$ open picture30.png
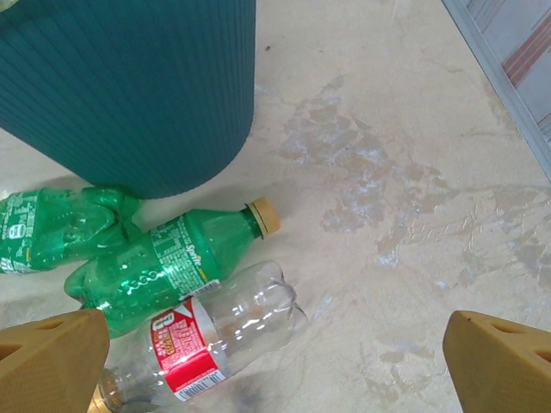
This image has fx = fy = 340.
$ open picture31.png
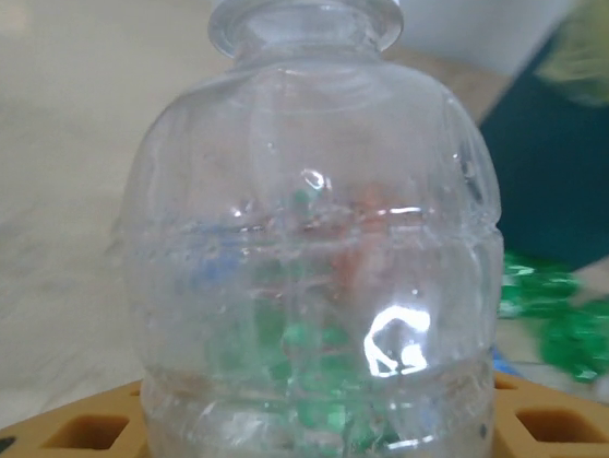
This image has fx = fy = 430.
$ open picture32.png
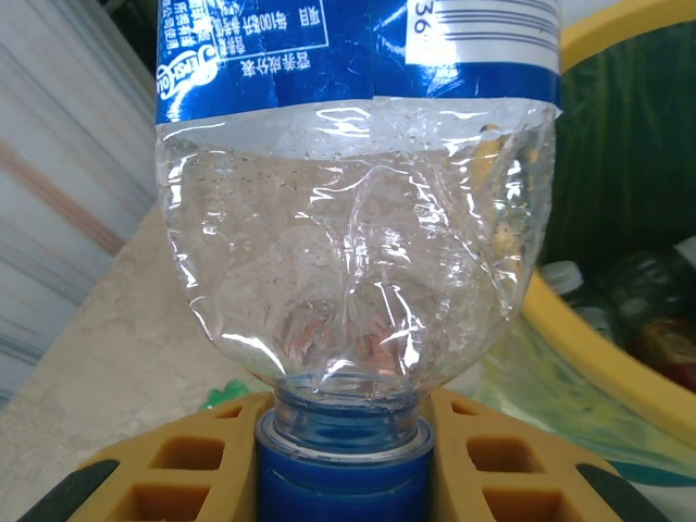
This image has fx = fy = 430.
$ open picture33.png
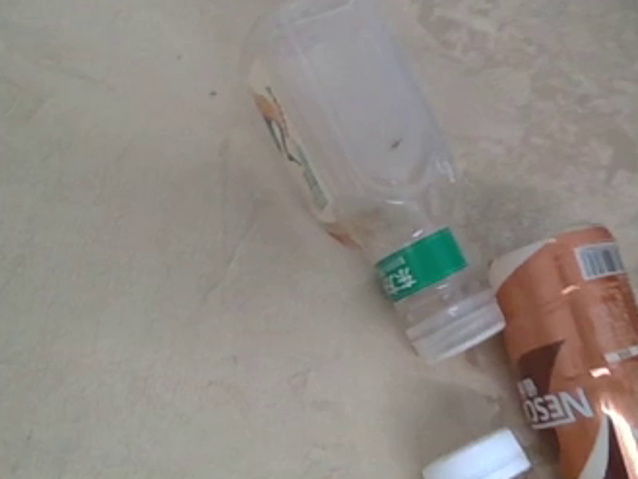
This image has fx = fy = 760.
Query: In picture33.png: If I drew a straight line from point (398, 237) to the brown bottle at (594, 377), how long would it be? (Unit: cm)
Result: 9.6 centimeters.
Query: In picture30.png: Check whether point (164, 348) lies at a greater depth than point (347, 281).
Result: No.
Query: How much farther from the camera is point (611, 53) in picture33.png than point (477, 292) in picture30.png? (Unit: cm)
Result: 18.5 centimeters.
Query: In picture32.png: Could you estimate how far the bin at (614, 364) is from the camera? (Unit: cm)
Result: 15.9 centimeters.
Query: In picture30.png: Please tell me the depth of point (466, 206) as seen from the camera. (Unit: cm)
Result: 31.1 centimeters.
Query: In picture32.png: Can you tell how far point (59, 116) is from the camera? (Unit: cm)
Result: 67.1 centimeters.
